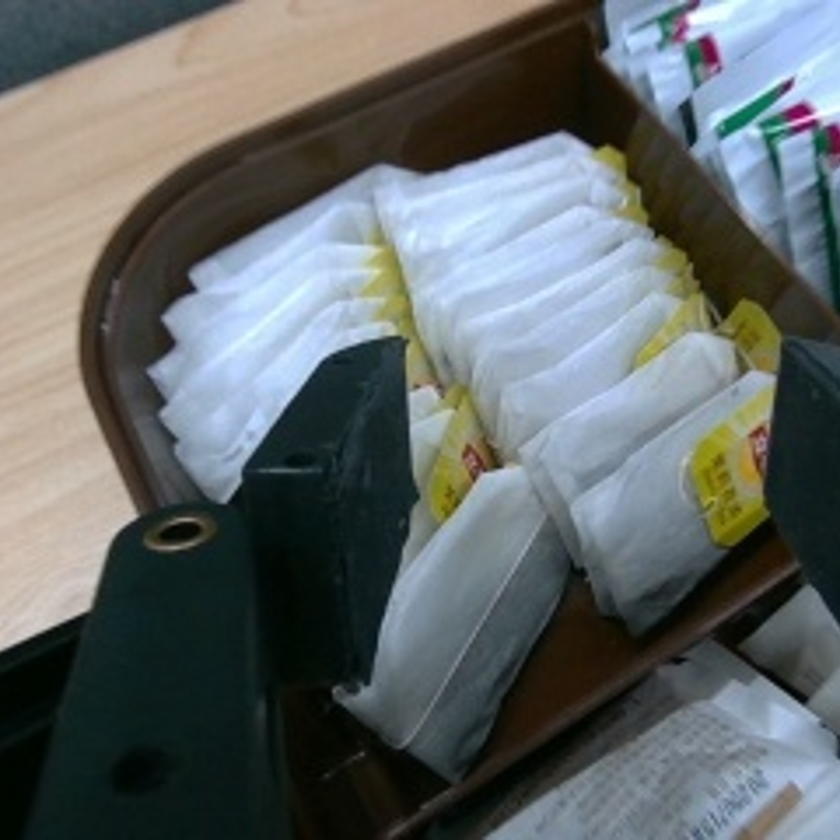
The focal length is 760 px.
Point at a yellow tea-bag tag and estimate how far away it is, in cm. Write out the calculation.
Location: (726, 463)
Edge pixels: (724, 544), (732, 415)
Span in the image = √((732 - 724)² + (544 - 415)²) = 129 px
True span ≈ 2.8 cm
Depth = focal length · true span / span in the image = 760 · 2.8 / 129 = 16.5 cm
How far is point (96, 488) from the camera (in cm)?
18.8
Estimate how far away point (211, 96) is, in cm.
24.4
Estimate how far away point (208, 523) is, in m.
0.073
